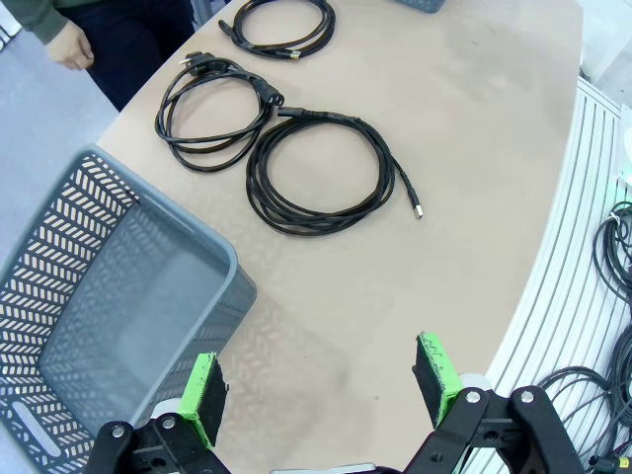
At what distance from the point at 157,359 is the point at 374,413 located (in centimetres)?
24.5

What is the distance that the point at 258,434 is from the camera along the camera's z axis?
33.7 centimetres

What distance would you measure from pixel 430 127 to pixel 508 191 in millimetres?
127

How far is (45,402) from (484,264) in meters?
0.553

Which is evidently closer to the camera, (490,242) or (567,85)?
(490,242)

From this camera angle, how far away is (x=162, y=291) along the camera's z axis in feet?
1.254

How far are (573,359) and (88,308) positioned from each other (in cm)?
73.3

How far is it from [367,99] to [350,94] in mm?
25

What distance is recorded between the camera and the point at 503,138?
16.47 inches

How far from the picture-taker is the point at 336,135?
16.79 inches

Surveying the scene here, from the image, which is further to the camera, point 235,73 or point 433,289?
point 235,73

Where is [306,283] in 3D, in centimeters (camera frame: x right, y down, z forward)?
(-1.0, 4.5, 38.0)

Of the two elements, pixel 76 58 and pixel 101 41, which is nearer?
pixel 76 58

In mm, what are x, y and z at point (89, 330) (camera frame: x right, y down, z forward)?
(-280, 110, 371)

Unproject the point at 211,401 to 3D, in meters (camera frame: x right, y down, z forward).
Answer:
(-0.035, 0.054, 0.109)

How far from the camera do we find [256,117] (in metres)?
0.441

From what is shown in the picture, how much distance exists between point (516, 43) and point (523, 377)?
54.7 cm

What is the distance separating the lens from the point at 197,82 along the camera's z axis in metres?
0.449

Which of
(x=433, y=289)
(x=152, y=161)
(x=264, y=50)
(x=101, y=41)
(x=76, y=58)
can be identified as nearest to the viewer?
(x=433, y=289)

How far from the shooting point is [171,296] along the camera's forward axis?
1.248ft

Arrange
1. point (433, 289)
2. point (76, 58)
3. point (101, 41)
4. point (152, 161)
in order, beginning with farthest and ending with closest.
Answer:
point (101, 41) > point (76, 58) > point (152, 161) > point (433, 289)

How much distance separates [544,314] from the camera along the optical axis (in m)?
0.492

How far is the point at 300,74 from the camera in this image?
1.499 ft
